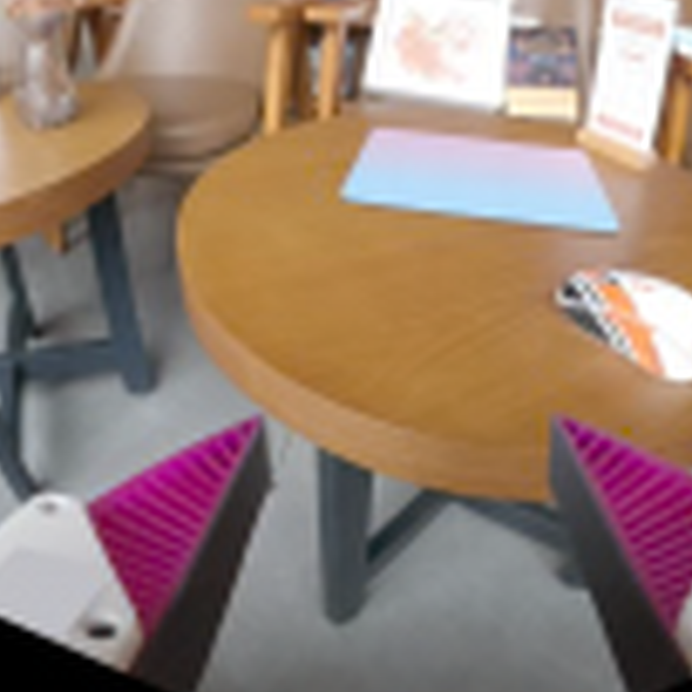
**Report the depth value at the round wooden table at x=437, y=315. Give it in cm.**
about 40.2 cm

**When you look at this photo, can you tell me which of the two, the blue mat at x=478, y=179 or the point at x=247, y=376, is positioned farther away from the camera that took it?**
the blue mat at x=478, y=179

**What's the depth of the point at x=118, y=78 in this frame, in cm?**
about 125.6 cm

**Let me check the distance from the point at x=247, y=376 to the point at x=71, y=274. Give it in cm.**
about 116.8 cm

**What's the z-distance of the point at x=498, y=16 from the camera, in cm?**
about 107.5 cm

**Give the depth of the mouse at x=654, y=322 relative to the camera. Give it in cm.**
about 34.8 cm

